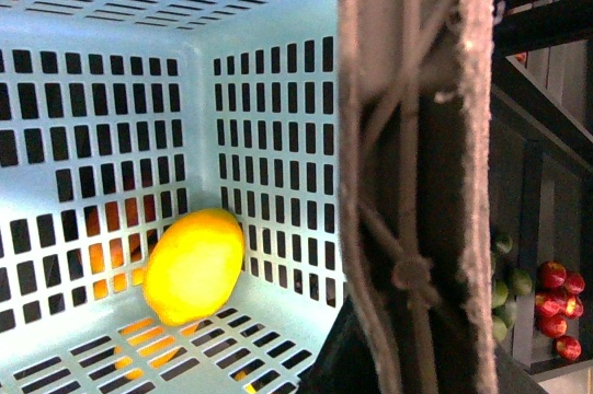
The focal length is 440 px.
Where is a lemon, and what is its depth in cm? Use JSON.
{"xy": [195, 266], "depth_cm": 29.4}
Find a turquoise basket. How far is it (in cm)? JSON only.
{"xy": [99, 41], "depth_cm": 27.8}
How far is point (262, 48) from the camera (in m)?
0.286
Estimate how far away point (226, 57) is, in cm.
30.8
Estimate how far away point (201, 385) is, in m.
0.250
